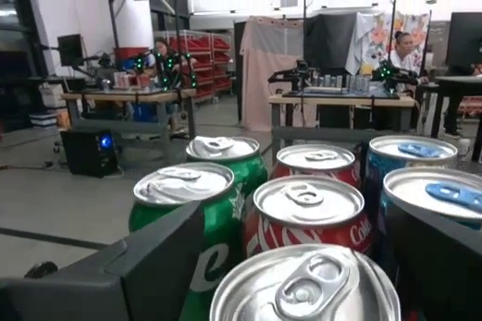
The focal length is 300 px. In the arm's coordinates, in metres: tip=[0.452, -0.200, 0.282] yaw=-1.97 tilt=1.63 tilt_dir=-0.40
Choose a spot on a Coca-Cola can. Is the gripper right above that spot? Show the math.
Coca-Cola can: at (308, 208)
Spot straight below the gripper: (302, 237)
Offset right in the picture: about 0.005 m
Offset up in the picture: about 0.028 m
Picture right, in the arm's axes = (cos(yaw), sin(yaw)) = (cos(-1.97), sin(-1.97)) = (-0.389, -0.921)
Picture up, in the arm's axes = (-sin(yaw), cos(yaw)) = (0.921, -0.389)
Move = offset right * picture right + offset up * picture up = 0.005 * (-0.389, -0.921) + 0.028 * (0.921, -0.389) = (0.024, -0.015) m
Target = tip + move = (0.452, -0.200) + (0.024, -0.015) = (0.476, -0.215) m
Length of the move = sqrt(0.024^2 + (-0.015)^2) = 0.028 m
Lined up (within 0.02 m)? 0.028 >= 0.02, so no
